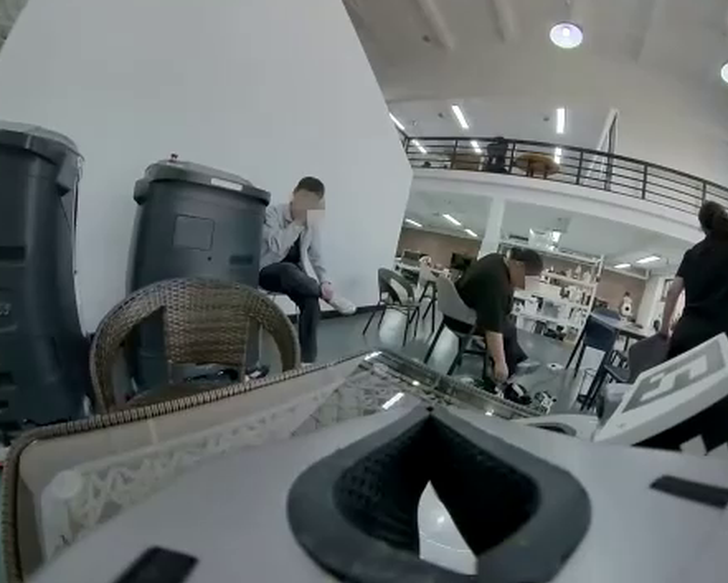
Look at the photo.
Question: Camera-to-pixel (248,172) range?
Answer: 1.57m.

Question: Of pixel (472,75) and pixel (314,250), which one is farther from the camera?
Answer: Pixel (472,75).

Question: I'm trying to figure out if pixel (360,235) or pixel (461,329) is closer to the camera. Which?
Answer: Pixel (461,329).

Question: Taking 1m as the threshold, is pixel (340,147) beyond it from the camera? True or false?
Answer: True.

